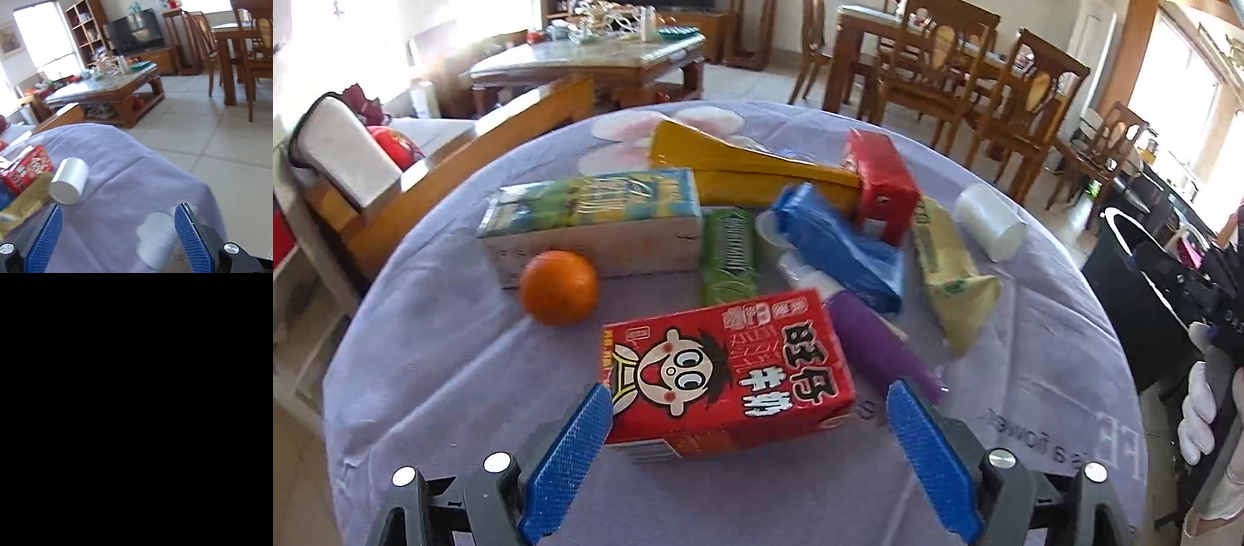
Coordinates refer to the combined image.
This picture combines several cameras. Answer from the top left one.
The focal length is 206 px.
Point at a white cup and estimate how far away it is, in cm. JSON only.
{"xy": [69, 181], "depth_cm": 24.2}
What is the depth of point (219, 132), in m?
1.49
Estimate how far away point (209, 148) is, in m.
1.39
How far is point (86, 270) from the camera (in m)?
0.16
